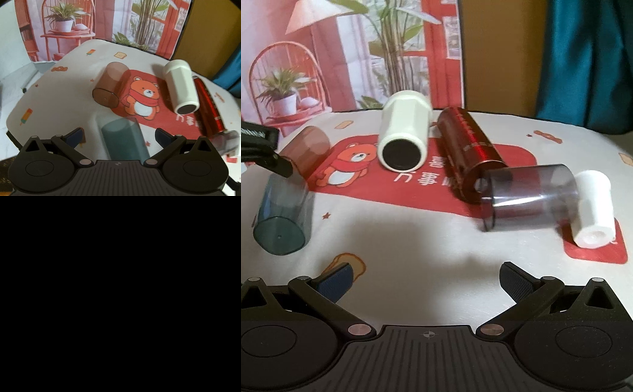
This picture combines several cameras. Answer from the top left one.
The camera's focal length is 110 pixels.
Which one is more distant from the lens: pixel (127, 123) or pixel (57, 52)? Answer in JSON.
=> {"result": "pixel (57, 52)"}
So how far away from us is pixel (44, 113) in this picture, in centimetres? Answer in JSON.
=> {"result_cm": 23.1}
Camera distance of the teal cup at pixel (125, 140), in centimetres? Answer in JSON.
=> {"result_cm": 22.0}
